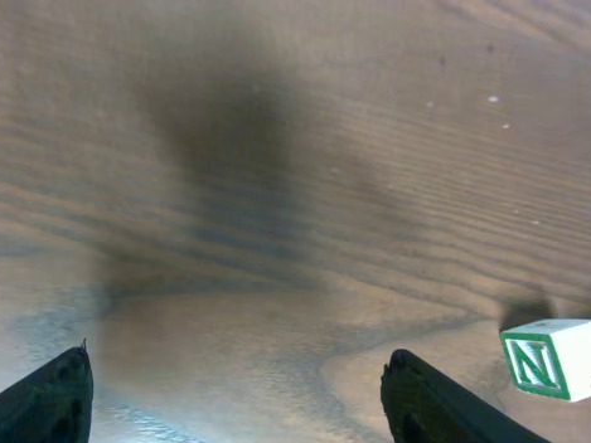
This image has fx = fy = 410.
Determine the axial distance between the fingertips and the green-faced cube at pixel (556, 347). 6.7 cm
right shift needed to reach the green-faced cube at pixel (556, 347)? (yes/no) yes
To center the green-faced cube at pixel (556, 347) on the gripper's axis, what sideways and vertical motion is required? right by 14.1 cm and down by 5.4 cm
